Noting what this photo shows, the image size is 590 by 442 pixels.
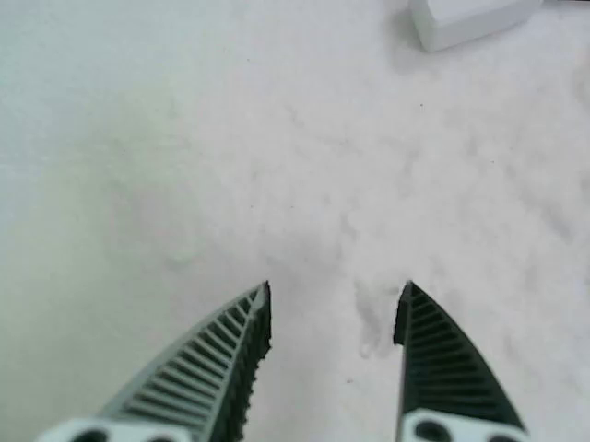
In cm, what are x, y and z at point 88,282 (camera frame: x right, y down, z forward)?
(-9.6, 2.8, 19.6)

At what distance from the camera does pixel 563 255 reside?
0.160 metres

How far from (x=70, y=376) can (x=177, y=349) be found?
0.126 meters

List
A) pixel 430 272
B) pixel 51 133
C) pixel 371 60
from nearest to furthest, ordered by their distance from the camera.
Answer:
pixel 430 272 < pixel 371 60 < pixel 51 133

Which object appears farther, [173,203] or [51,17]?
[51,17]

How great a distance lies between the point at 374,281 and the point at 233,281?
0.061 meters

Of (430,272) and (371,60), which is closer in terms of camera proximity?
(430,272)

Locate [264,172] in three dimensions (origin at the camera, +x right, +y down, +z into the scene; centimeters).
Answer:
(-1.4, -2.2, 18.9)

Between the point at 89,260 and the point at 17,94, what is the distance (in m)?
0.105

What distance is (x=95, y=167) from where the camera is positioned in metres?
0.207

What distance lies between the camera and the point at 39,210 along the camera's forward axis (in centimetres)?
20.8

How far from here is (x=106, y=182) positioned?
0.204 m

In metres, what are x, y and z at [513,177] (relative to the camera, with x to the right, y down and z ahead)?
(0.088, -0.018, 0.168)

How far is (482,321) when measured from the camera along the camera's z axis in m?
0.161

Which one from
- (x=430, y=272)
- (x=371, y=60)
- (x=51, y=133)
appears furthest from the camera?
(x=51, y=133)

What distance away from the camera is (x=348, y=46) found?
0.193 metres

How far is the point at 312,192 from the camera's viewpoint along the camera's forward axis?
0.601 ft

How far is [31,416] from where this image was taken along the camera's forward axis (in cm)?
18.8

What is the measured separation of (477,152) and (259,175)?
93 millimetres

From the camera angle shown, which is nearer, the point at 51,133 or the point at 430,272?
the point at 430,272

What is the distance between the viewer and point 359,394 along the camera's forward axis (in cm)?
16.5

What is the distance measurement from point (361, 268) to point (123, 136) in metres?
0.133

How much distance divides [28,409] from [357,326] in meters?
0.154
